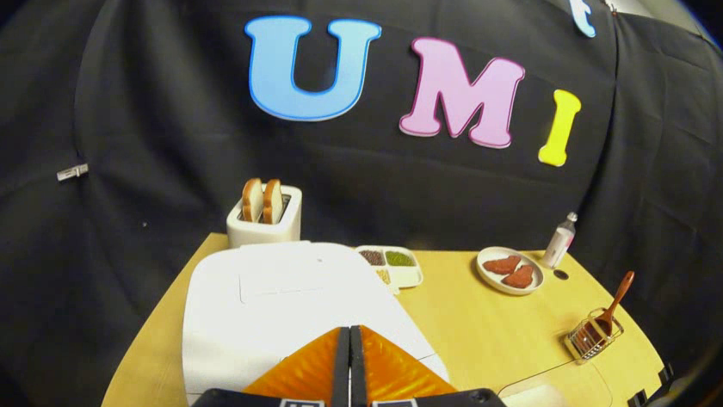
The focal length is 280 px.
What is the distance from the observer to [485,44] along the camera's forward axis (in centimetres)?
57.1

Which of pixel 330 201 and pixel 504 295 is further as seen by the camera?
pixel 330 201

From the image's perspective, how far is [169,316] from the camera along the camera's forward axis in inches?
14.61

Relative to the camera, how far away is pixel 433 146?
0.703m

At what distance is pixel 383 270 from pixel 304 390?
1.797ft

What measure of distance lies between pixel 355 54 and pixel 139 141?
612 mm

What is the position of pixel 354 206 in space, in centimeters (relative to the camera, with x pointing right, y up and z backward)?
(-2.0, -1.1, -74.3)

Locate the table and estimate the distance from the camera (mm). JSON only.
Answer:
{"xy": [482, 326], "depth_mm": 466}

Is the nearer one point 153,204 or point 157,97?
point 157,97

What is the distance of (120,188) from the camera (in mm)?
565

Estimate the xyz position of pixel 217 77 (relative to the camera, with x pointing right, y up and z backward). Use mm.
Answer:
(-339, 343, -527)

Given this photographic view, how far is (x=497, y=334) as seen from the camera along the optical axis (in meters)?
0.442

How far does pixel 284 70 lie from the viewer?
1.815 ft

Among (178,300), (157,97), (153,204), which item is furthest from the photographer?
(153,204)

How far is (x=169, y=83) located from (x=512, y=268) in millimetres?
1046

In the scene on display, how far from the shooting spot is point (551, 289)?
1.950ft

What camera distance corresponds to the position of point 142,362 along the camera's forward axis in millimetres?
255

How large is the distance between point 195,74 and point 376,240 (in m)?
0.715
